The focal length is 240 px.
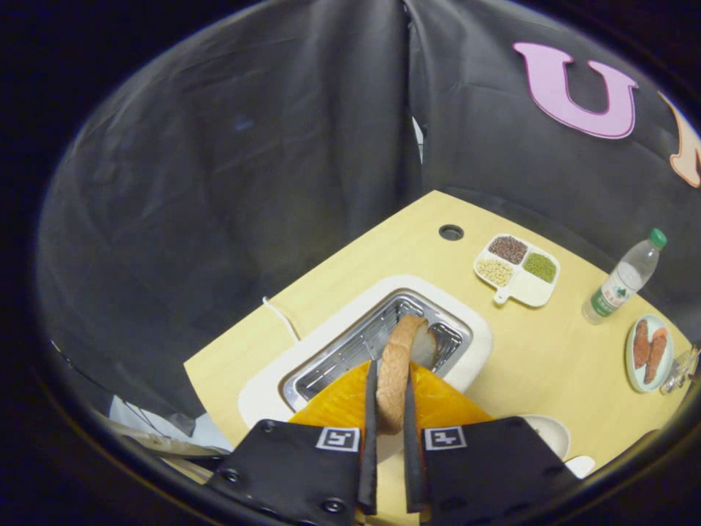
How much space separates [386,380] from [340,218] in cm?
64.4

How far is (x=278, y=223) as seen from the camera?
2.058 ft

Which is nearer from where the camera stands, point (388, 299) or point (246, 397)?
point (246, 397)

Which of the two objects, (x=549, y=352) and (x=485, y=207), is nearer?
(x=549, y=352)

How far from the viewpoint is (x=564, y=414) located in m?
0.164

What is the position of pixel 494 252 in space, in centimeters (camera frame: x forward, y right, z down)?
(39.5, 27.1, -2.6)

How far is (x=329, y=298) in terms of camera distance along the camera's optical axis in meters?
0.418

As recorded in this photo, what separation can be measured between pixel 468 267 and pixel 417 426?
0.398 m

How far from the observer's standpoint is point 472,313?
16.5cm

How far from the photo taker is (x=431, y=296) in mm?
190

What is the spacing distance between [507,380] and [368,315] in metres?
0.246

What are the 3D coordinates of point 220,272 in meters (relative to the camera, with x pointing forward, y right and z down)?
(0.614, -0.374, 0.025)

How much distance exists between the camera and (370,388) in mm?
103

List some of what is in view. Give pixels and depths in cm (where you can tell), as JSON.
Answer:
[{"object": "white toaster", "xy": [464, 366], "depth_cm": 13.8}, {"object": "pale wooden table", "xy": [540, 351], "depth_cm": 25.6}, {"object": "water bottle", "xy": [622, 279]}]

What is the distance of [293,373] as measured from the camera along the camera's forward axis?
167 millimetres

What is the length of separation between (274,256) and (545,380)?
2.333 ft

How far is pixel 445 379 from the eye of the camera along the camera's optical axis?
134 millimetres

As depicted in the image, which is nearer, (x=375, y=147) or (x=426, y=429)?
(x=426, y=429)
